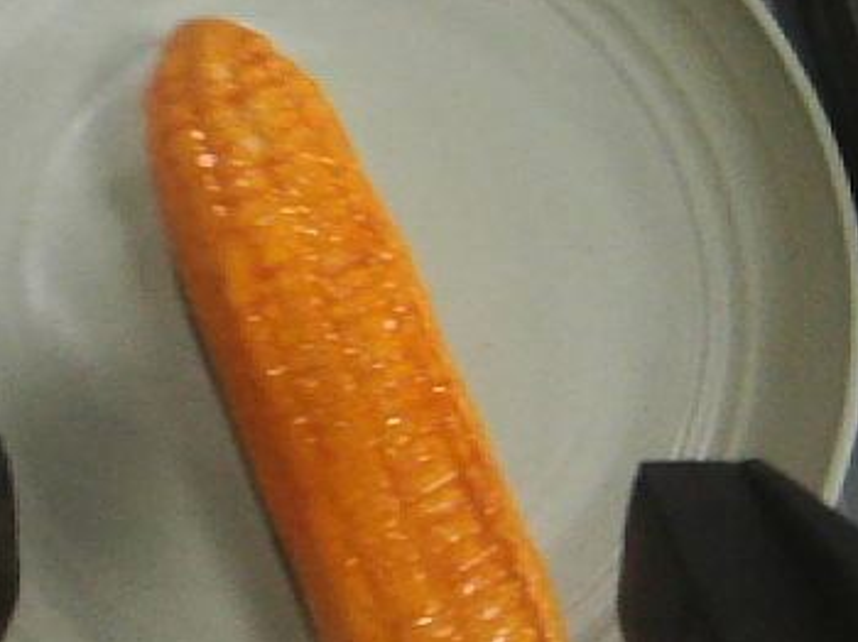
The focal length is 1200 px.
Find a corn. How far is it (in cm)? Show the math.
Position in the image: (417, 567)
Endpoints: (237, 433), (446, 355)
Apparent size = √((446 - 237)² + (433 - 355)²) = 223 px
Actual size ≈ 3.8 cm
Depth = focal length · actual size / apparent size = 1200 · 3.8 / 223 = 20.4 cm
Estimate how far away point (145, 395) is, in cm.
22.5
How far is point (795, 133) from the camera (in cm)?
23.7
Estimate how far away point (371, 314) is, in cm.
19.9
